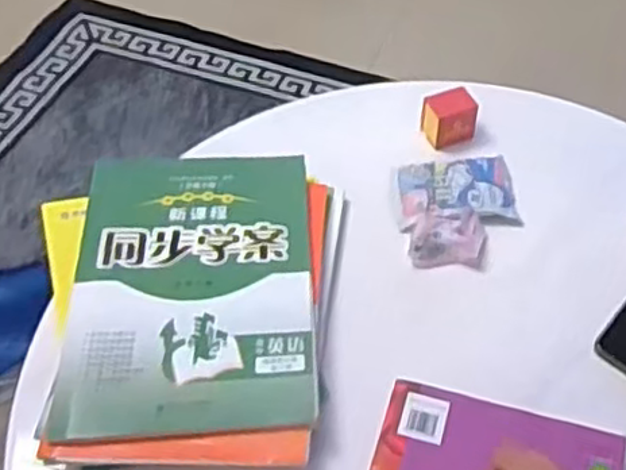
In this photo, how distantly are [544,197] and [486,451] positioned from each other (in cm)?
30.7

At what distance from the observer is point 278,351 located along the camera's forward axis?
72.9 cm

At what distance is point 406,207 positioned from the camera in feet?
2.838

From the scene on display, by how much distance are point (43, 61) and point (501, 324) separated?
46.62 inches

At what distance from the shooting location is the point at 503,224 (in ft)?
2.822

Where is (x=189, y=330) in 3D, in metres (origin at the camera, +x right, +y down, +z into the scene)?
(-0.102, 0.081, 0.741)

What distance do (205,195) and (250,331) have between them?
0.542 feet

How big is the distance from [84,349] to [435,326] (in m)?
0.317

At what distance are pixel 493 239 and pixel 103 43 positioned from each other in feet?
3.653

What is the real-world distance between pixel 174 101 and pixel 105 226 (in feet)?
2.670

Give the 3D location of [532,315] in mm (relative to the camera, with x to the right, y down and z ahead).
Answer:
(218, 79, 795)

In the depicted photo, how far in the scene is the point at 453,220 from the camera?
32.40 inches

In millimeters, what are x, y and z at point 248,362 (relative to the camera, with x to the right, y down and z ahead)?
(-51, 107, 724)

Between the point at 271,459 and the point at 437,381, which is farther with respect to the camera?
the point at 437,381

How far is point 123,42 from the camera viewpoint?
1.712m

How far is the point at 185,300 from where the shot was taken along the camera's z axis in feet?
2.532

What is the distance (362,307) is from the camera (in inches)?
31.88

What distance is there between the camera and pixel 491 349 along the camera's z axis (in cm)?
78.4

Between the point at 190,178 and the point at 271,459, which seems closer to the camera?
the point at 271,459

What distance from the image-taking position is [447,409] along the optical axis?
72.4cm
